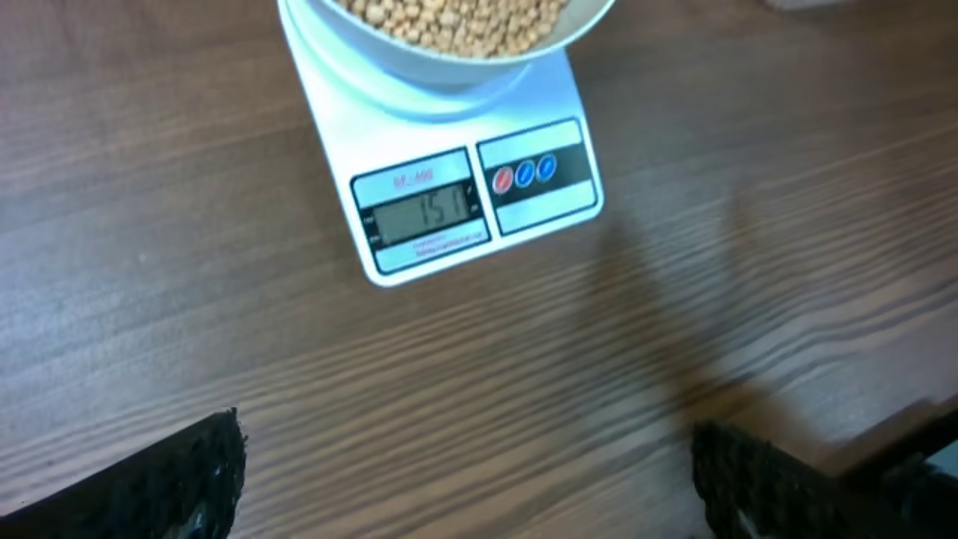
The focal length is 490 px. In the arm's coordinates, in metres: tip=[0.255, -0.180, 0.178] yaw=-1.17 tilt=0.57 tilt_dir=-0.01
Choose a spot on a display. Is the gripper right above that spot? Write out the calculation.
Display: at (430, 210)
Spot straight below the gripper: (396, 347)
Gap right in the picture ~ 0.015 m
Gap up in the picture ~ 0.077 m
Picture right, in the arm's axes = (cos(yaw), sin(yaw)) = (cos(-1.17), sin(-1.17)) = (0.390, -0.921)
Picture up, in the arm's axes = (-sin(yaw), cos(yaw)) = (0.921, 0.390)
Move = gap right * picture right + gap up * picture up = 0.015 * (0.390, -0.921) + 0.077 * (0.921, 0.390) = (0.077, 0.016) m
New position = tip + move = (0.255, -0.180) + (0.077, 0.016) = (0.332, -0.164) m
Length of the move = sqrt(0.077**2 + 0.016**2) = 0.079 m
Lined up (within 0.02 m)? 0.079 >= 0.02, so no
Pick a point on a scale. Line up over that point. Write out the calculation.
Scale: at (464, 166)
Spot straight below the gripper: (396, 347)
Gap right in the picture ~ 0.033 m
Gap up in the picture ~ 0.102 m
Picture right, in the arm's axes = (cos(yaw), sin(yaw)) = (cos(-1.17), sin(-1.17)) = (0.390, -0.921)
Picture up, in the arm's axes = (-sin(yaw), cos(yaw)) = (0.921, 0.390)
Move = gap right * picture right + gap up * picture up = 0.033 * (0.390, -0.921) + 0.102 * (0.921, 0.390) = (0.107, 0.009) m
New position = tip + move = (0.255, -0.180) + (0.107, 0.009) = (0.362, -0.171) m
Length of the move = sqrt(0.107**2 + 0.009**2) = 0.107 m
Lined up before moving (within 0.02 m)? 0.107 >= 0.02, so no
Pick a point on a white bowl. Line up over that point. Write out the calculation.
White bowl: at (430, 68)
Spot straight below the gripper: (396, 347)
Gap right in the picture ~ 0.003 m
Gap up in the picture ~ 0.123 m
Picture right, in the arm's axes = (cos(yaw), sin(yaw)) = (cos(-1.17), sin(-1.17)) = (0.390, -0.921)
Picture up, in the arm's axes = (-sin(yaw), cos(yaw)) = (0.921, 0.390)
Move = gap right * picture right + gap up * picture up = 0.003 * (0.390, -0.921) + 0.123 * (0.921, 0.390) = (0.114, 0.045) m
New position = tip + move = (0.255, -0.180) + (0.114, 0.045) = (0.369, -0.135) m
Length of the move = sqrt(0.114**2 + 0.045**2) = 0.123 m
Lined up before moving (within 0.02 m)? 0.123 >= 0.02, so no
